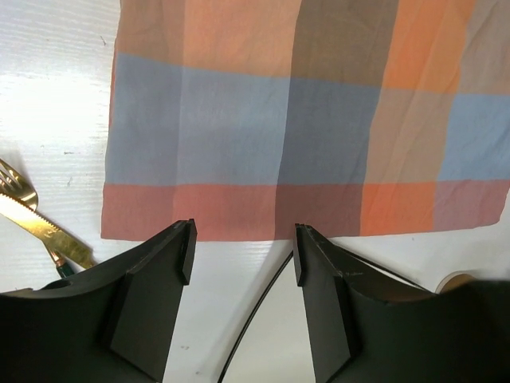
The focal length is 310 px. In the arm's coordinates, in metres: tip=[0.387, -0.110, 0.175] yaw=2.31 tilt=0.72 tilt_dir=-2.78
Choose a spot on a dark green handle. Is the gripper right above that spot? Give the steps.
Dark green handle: pixel (62, 270)
Where the gripper would land: (199, 177)
Offset right in the image ≈ -0.127 m
Offset up in the image ≈ -0.081 m
Image right, in the arm's axes = (cos(yaw), sin(yaw)) = (cos(2.31), sin(2.31)) = (-0.674, 0.739)
Image up, in the arm's axes = (-sin(yaw), cos(yaw)) = (-0.739, -0.674)
Move = offset right * image right + offset up * image up = -0.127 * (-0.674, 0.739) + (-0.081) * (-0.739, -0.674) = (0.145, -0.039) m
Target = tip + move = (0.387, -0.110) + (0.145, -0.039) = (0.532, -0.149) m
Distance to move = sqrt(0.145^2 + (-0.039)^2) = 0.150 m
Lined up (within 0.02 m)? 0.150 >= 0.02, so no
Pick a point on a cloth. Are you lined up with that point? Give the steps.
Cloth: pixel (346, 117)
Where the gripper would land: (199, 177)
Offset right in the image ≈ 0.148 m
Offset up in the image ≈ 0.055 m
Image right, in the arm's axes = (cos(yaw), sin(yaw)) = (cos(2.31), sin(2.31)) = (-0.674, 0.739)
Image up, in the arm's axes = (-sin(yaw), cos(yaw)) = (-0.739, -0.674)
Move = offset right * image right + offset up * image up = 0.148 * (-0.674, 0.739) + 0.055 * (-0.739, -0.674) = (-0.140, 0.072) m
Target = tip + move = (0.387, -0.110) + (-0.140, 0.072) = (0.247, -0.038) m
Distance to move = sqrt((-0.140)^2 + 0.072^2) = 0.157 m
Lined up (within 0.02 m)? 0.157 >= 0.02, so no
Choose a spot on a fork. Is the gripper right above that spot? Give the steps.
Fork: pixel (14, 185)
Where the gripper would land: (199, 177)
Offset right in the image ≈ -0.152 m
Offset up in the image ≈ -0.001 m
Image right, in the arm's axes = (cos(yaw), sin(yaw)) = (cos(2.31), sin(2.31)) = (-0.674, 0.739)
Image up, in the arm's axes = (-sin(yaw), cos(yaw)) = (-0.739, -0.674)
Move = offset right * image right + offset up * image up = -0.152 * (-0.674, 0.739) + (-0.001) * (-0.739, -0.674) = (0.103, -0.112) m
Target = tip + move = (0.387, -0.110) + (0.103, -0.112) = (0.490, -0.222) m
Distance to move = sqrt(0.103^2 + (-0.112)^2) = 0.152 m
Lined up (within 0.02 m)? 0.152 >= 0.02, so no
